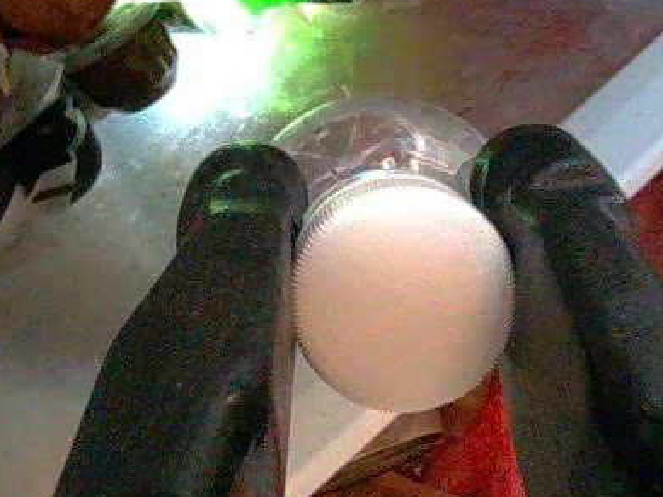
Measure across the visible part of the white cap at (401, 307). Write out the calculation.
Physical size ~ 2.9 cm
Opposite edges: (396, 411), (409, 175)
Size in the image = sqrt((409 - 396)**2 + (411 - 175)**2) = 236 px
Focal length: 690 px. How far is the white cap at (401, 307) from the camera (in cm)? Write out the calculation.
Distance from the camera = focal length * physical size / size in the image = 690 * 2.9 / 236 = 8.5 cm
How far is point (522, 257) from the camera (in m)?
0.082
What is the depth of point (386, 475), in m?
0.301
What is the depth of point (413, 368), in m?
0.085
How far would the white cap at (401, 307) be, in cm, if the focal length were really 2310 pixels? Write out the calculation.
Distance from the camera = focal length * physical size / size in the image = 2310 * 2.9 / 236 = 28.4 cm
